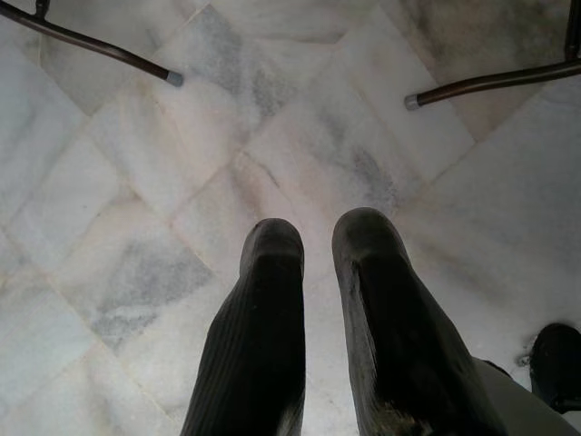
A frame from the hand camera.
<question>is the spot at (22, 332) closer than 30 centimetres to the camera
Reply YES or NO.</question>
<answer>NO</answer>
<question>How far away does the spot at (539, 94) sit from the point where this was shot? (Unit: centimetres)</question>
<answer>64.5 centimetres</answer>
<question>What's the distance to the spot at (39, 110) from the camera position? (Unit: centimetres)</question>
<answer>79.8 centimetres</answer>
<question>Estimate the camera's range to the spot at (144, 378). (Unit: centimetres)</question>
<answer>71.5 centimetres</answer>
